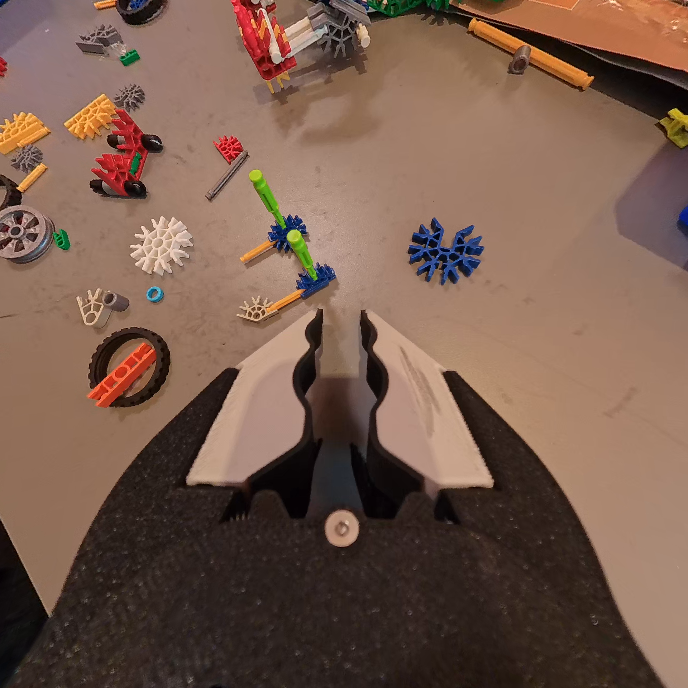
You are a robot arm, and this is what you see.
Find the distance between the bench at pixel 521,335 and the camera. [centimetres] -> 14 centimetres from the camera.
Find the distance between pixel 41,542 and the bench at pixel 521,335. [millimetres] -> 267 millimetres
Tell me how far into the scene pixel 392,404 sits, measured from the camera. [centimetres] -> It's roughly 8 centimetres from the lens.
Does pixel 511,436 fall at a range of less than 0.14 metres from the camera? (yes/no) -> Yes.
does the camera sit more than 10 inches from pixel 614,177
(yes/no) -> No.
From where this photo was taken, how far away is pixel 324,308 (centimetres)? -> It's 16 centimetres away.
